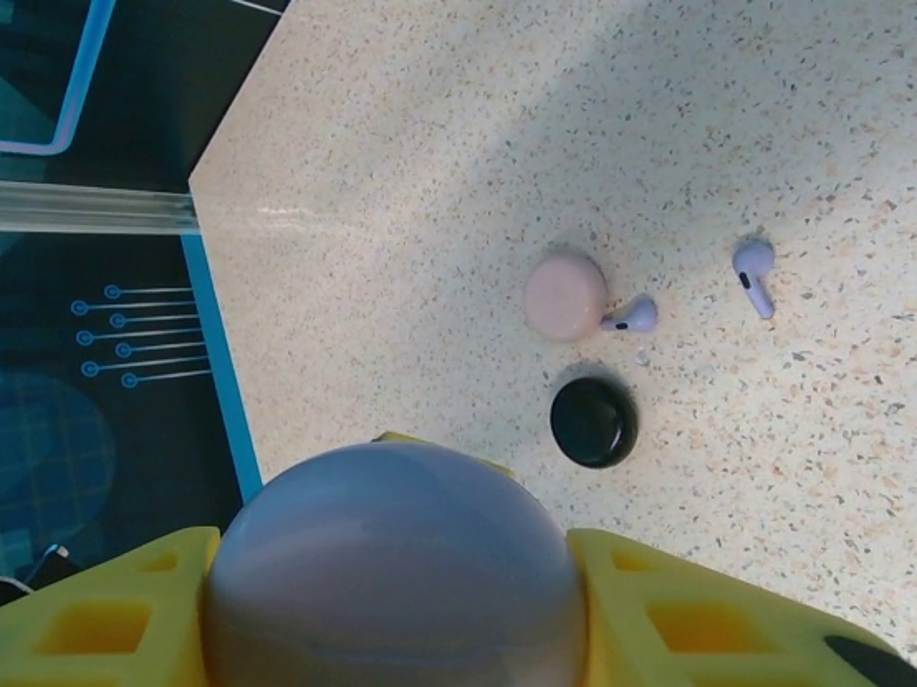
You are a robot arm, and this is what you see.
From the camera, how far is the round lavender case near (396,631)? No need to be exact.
0.08 metres
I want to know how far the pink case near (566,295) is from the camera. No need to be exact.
0.35 metres
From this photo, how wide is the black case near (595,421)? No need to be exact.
0.05 metres
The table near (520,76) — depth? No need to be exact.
0.38 metres
